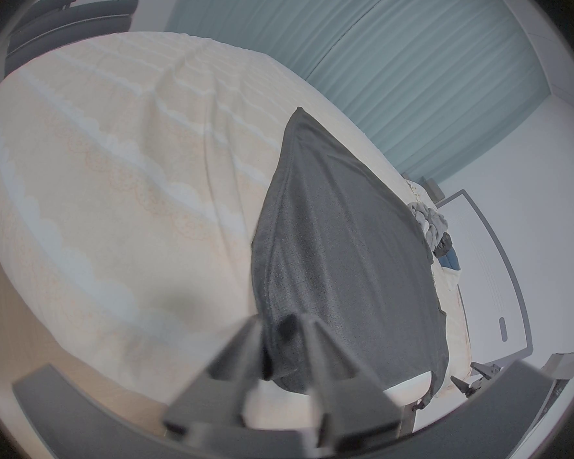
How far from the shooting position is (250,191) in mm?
144

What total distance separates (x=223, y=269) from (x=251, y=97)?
0.292m

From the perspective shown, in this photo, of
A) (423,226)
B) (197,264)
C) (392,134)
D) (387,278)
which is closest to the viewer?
(197,264)

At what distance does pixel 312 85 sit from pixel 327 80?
0.134 m

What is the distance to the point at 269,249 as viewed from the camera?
0.399 ft

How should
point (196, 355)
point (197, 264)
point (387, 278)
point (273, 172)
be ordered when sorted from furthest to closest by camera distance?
1. point (387, 278)
2. point (273, 172)
3. point (197, 264)
4. point (196, 355)

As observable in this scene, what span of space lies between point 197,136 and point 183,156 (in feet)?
0.108

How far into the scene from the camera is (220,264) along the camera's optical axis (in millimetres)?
98

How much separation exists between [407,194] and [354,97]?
39.24 inches

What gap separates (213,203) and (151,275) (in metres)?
0.063

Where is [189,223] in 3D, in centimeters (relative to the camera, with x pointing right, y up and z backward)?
(-6.2, 0.4, -9.8)

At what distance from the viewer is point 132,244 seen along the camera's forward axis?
7.1 cm

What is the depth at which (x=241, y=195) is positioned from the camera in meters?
0.136

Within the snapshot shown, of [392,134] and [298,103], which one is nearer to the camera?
[298,103]

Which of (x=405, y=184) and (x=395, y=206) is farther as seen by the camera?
(x=405, y=184)

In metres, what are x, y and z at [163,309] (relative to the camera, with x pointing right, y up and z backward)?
(-0.063, -0.041, -0.069)

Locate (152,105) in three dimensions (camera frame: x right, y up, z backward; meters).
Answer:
(-0.132, 0.125, -0.115)

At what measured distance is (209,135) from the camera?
0.142 metres

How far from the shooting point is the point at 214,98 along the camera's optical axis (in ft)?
0.577

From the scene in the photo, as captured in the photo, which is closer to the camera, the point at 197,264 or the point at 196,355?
the point at 196,355

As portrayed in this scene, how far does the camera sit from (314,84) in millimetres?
1153

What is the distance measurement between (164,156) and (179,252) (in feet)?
0.257

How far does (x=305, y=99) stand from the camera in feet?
1.560
